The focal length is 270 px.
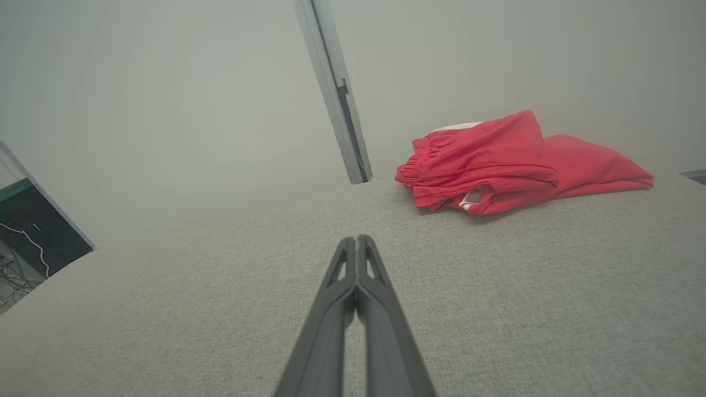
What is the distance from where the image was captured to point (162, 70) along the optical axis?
0.621 metres

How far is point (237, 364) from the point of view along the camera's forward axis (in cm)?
20.8

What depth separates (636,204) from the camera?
23.7 cm

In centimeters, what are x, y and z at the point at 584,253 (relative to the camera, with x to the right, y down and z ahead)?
(18.2, 4.4, 20.7)

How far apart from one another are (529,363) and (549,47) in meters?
0.652

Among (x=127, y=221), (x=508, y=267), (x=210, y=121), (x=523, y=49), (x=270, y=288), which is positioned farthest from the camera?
(x=127, y=221)

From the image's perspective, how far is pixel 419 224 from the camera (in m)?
0.293

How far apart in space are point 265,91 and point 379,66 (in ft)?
0.890

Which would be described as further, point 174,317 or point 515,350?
point 174,317

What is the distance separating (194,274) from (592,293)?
39.2 cm

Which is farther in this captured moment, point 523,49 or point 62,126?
point 62,126

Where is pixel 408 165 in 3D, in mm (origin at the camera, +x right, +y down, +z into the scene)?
(64, -36, 309)

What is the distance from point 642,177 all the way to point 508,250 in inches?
6.75

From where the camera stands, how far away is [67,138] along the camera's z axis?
702 mm

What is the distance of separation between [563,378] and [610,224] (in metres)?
0.153

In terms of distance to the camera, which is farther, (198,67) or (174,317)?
(198,67)

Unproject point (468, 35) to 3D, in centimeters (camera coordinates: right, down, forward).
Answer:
(24.4, -33.9, 56.1)

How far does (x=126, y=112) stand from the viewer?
66.8cm

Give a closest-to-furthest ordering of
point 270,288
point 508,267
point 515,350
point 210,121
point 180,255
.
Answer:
1. point 515,350
2. point 508,267
3. point 270,288
4. point 180,255
5. point 210,121

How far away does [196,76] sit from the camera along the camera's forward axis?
0.627 meters

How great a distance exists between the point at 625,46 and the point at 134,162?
3.957 ft

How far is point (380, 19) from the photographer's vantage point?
0.564 m

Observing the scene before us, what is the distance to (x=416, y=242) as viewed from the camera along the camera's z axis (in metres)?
0.268
